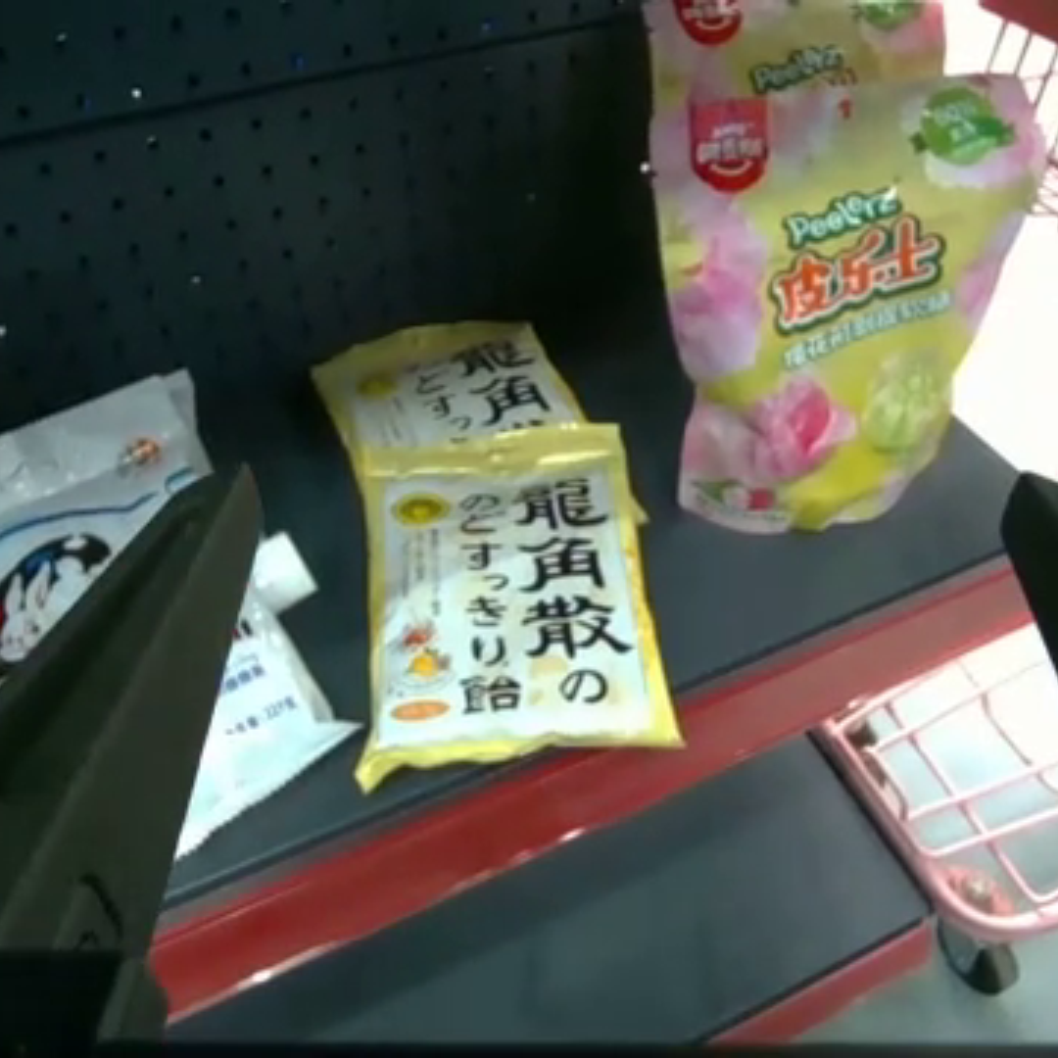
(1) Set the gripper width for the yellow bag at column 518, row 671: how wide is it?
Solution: 4.8 in.
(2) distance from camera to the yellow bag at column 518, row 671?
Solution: 16.0 in.
